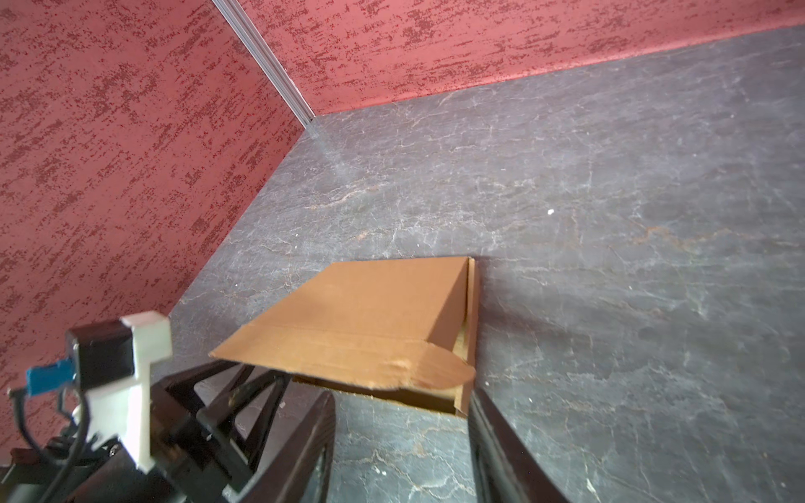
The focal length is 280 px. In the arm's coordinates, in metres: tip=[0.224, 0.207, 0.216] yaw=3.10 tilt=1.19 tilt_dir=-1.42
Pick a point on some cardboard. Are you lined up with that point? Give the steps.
Cardboard: at (373, 330)
Going straight down, the gripper lands at: (503, 454)
Error right in the image ≈ -0.066 m
Error up in the image ≈ 0.073 m
Image right, in the arm's axes = (cos(yaw), sin(yaw)) = (cos(3.10), sin(3.10)) = (-0.999, 0.042)
Image up, in the arm's axes = (-sin(yaw), cos(yaw)) = (-0.042, -0.999)
Move = error right * image right + error up * image up = -0.066 * (-0.999, 0.042) + 0.073 * (-0.042, -0.999) = (0.063, -0.076) m
Goal = tip + move = (0.224, 0.207) + (0.063, -0.076) = (0.287, 0.131) m
Distance to move = sqrt(0.063^2 + (-0.076)^2) = 0.099 m
Lined up (within 0.02 m)? 0.099 >= 0.02, so no
